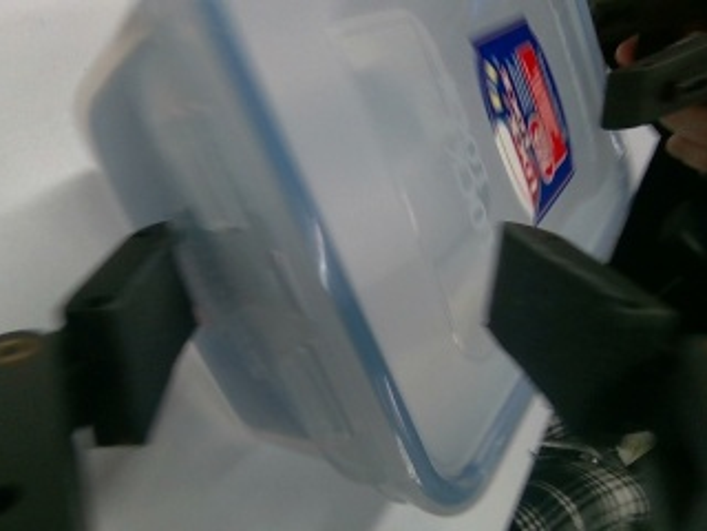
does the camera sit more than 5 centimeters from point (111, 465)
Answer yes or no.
yes
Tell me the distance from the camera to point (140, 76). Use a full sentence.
The camera's distance to point (140, 76) comes out to 8.7 centimeters.
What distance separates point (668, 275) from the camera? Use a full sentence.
The camera's distance to point (668, 275) comes out to 41.5 centimeters.
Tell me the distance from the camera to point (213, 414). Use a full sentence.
Relative to the camera, point (213, 414) sits at a depth of 13.4 centimeters.
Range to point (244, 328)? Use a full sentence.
The estimated depth of point (244, 328) from the camera is 10.2 centimeters.
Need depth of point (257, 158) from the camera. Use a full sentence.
From the look of it, point (257, 158) is 8.5 centimeters from the camera.
